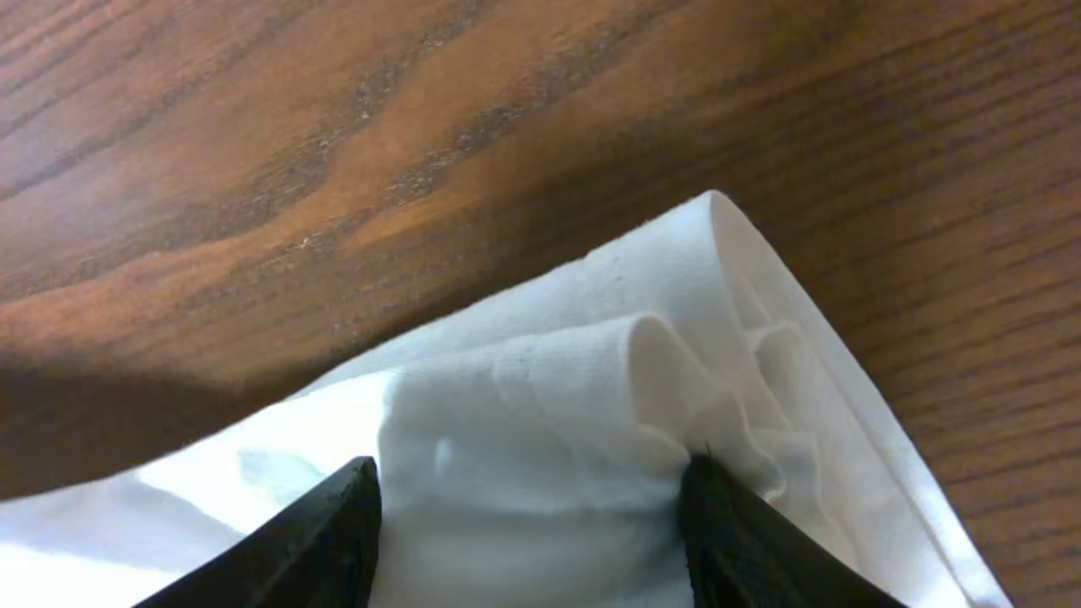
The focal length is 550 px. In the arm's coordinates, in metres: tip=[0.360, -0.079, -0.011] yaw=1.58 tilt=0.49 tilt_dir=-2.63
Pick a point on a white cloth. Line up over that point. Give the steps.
White cloth: pixel (531, 412)
Going straight down, the gripper lands at: (534, 502)
Gap right in the image ≈ 0.001 m
Gap up in the image ≈ 0.017 m
Image right, in the arm's axes = (cos(yaw), sin(yaw)) = (cos(1.58), sin(1.58)) = (-0.009, 1.000)
Image up, in the arm's axes = (-sin(yaw), cos(yaw)) = (-1.000, -0.009)
Move = gap right · image right + gap up · image up = 0.001 · (-0.009, 1.000) + 0.017 · (-1.000, -0.009) = (-0.017, 0.001) m
Goal = tip + move = (0.360, -0.079) + (-0.017, 0.001) = (0.343, -0.078) m
Distance to move = √((-0.017)² + 0.001²) = 0.017 m
Lined up before moving (within 0.02 m)? 0.017 < 0.02, so yes
